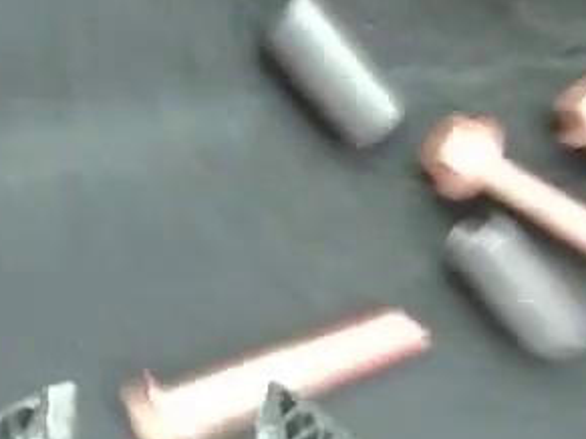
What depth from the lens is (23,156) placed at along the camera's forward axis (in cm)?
20.8

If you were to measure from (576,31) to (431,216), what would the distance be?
0.051 metres

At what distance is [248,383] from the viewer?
0.735 feet

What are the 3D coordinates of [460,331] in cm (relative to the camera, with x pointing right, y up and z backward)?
(4.0, -2.8, -23.2)

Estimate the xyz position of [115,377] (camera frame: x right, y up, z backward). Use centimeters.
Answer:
(-4.3, -3.9, -22.1)

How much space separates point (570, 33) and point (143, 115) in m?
0.097

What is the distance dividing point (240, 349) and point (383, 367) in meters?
0.036

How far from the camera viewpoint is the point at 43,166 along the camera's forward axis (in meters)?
0.209

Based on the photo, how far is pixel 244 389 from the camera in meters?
0.224

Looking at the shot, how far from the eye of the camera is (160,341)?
0.221 meters

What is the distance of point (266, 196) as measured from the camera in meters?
0.218

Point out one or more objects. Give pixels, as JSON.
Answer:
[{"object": "outlying bolt", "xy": [276, 379]}]

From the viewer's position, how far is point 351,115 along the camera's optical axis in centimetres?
20.5

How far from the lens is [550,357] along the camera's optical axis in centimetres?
22.7

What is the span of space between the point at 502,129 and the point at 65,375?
0.118 meters
